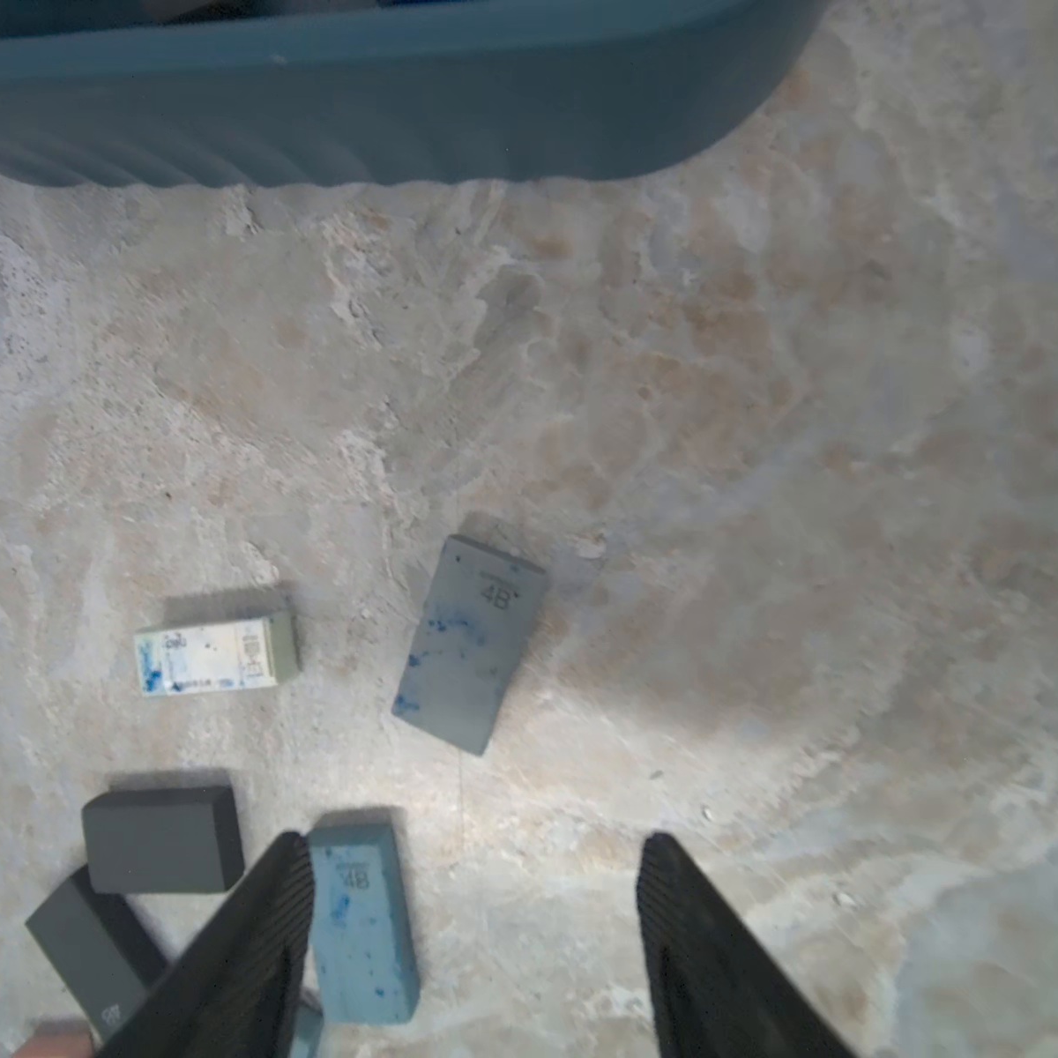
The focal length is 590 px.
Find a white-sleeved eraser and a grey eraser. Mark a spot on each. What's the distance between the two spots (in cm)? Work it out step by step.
White-sleeved eraser: at (216, 655), depth ≈ 15.4 cm
Grey eraser: at (467, 646), depth ≈ 14.1 cm
Gap across the image ≈ 6.5 cm
Depth gap = 15.4 - 14.1 = 1.3 cm
Total distance = √(gap across the image² + depth gap²) = √(6.5² + 1.3²) = 6.6 cm
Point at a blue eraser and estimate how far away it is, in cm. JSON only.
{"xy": [361, 920], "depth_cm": 15.1}
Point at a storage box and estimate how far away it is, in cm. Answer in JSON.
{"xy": [313, 120], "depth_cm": 10.5}
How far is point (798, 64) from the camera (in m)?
0.126
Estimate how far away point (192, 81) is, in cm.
9.1
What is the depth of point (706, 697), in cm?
13.8
